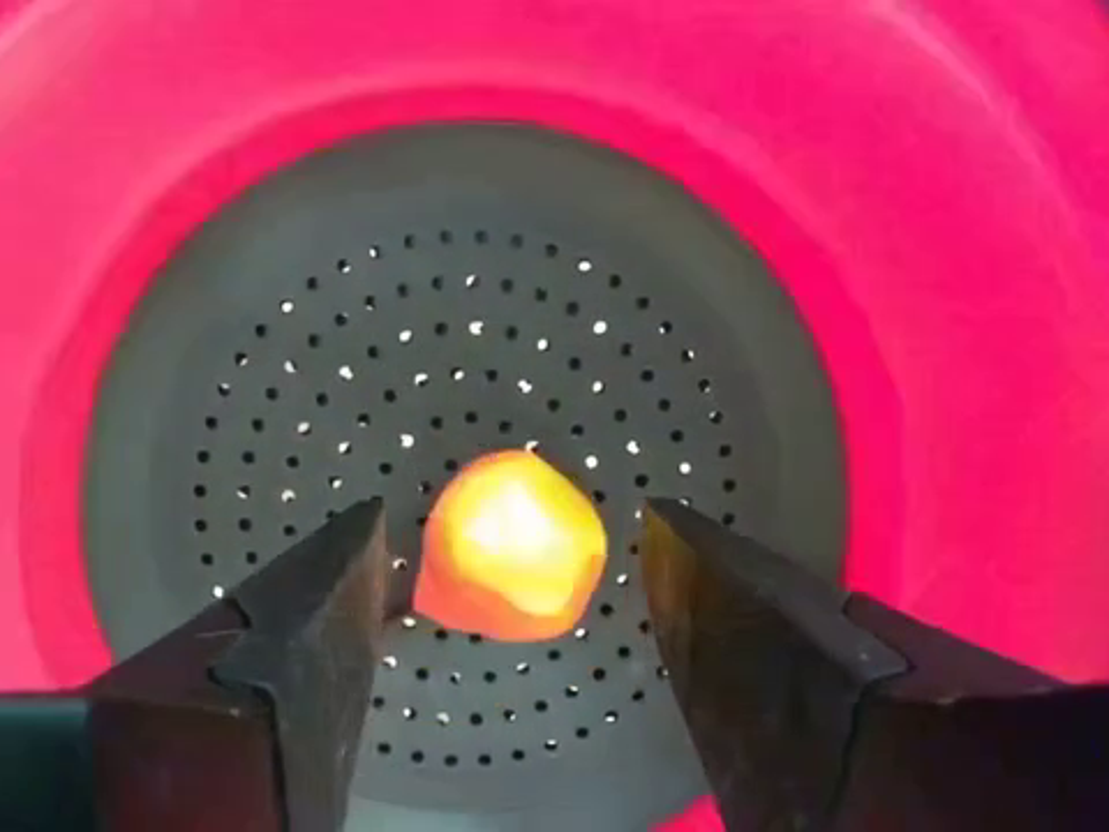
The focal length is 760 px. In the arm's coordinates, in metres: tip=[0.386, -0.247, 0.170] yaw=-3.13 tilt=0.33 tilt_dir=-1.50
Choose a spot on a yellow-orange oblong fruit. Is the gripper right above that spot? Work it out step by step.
Yellow-orange oblong fruit: at (516, 532)
Going straight down, the gripper lands at: (527, 526)
Offset right in the image ≈ -0.002 m
Offset up in the image ≈ -0.001 m
Image right, in the arm's axes = (cos(yaw), sin(yaw)) = (cos(-3.13), sin(-3.13)) = (-1.000, -0.012)
Image up, in the arm's axes = (-sin(yaw), cos(yaw)) = (0.012, -1.000)
Move = offset right × image right + offset up × image up = -0.002 × (-1.000, -0.012) + (-0.001) × (0.012, -1.000) = (0.002, 0.001) m
Goal = tip + move = (0.386, -0.247) + (0.002, 0.001) = (0.388, -0.246) m
Distance to move = √(0.002² + 0.001²) = 0.002 m
Lined up (within 0.02 m)? 0.002 < 0.02, so yes
